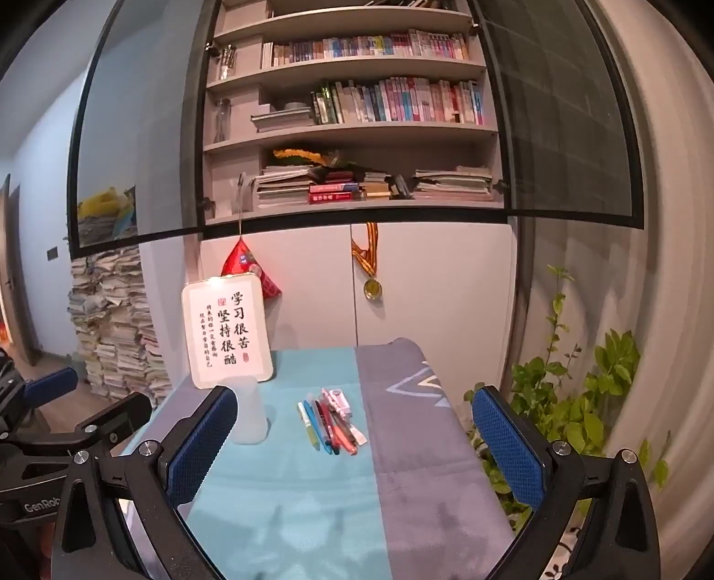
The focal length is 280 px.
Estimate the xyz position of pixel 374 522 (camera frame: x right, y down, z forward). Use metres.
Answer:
(0.021, 0.266, 0.241)

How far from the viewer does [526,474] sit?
61mm

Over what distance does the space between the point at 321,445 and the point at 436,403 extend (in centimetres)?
21.8

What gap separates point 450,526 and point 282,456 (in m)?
0.258

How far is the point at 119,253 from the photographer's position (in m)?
0.881

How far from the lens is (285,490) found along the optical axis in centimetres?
29.1

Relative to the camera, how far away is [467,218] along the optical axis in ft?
2.662

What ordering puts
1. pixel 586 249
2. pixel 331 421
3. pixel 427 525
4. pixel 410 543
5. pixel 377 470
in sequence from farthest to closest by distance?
pixel 586 249
pixel 331 421
pixel 377 470
pixel 427 525
pixel 410 543

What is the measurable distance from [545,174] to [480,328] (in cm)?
54.3

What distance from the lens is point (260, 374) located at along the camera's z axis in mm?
559

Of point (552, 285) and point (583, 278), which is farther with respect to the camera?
point (552, 285)

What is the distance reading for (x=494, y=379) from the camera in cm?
91.4

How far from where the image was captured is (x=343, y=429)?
0.399m

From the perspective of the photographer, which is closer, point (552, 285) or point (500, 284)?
point (552, 285)

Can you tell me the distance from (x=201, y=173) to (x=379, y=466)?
969 mm

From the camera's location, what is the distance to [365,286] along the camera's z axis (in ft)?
2.783

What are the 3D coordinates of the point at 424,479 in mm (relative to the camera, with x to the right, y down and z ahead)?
(89, 247, 300)

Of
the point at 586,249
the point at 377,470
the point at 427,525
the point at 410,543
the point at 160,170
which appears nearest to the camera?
the point at 410,543

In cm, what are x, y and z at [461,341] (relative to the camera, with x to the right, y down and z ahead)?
(35.0, 17.0, 88.3)

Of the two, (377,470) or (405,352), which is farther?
(405,352)

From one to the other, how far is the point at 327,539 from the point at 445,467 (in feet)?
0.606

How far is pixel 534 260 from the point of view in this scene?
803mm

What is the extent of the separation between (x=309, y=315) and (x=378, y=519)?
68.5cm
